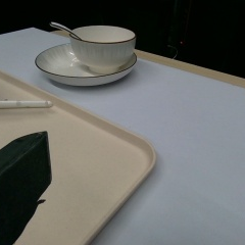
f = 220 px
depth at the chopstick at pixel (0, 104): 30.5 cm
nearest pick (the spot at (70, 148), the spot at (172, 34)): the spot at (70, 148)
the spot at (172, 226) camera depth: 18.4 cm
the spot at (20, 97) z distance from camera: 34.7 cm
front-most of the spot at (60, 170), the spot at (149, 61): the spot at (60, 170)
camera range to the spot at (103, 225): 17.6 cm
